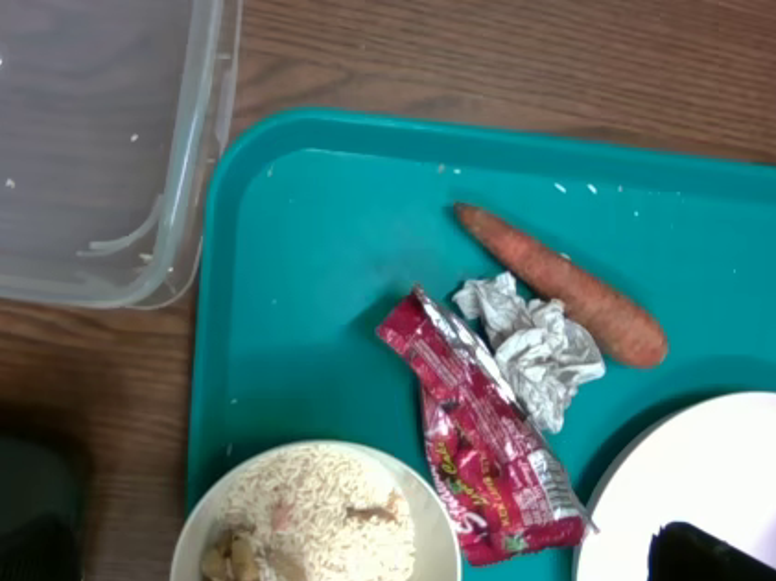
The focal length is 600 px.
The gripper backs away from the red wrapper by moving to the left.
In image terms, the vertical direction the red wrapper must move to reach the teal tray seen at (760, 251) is up.
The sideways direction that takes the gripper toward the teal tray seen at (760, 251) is right.
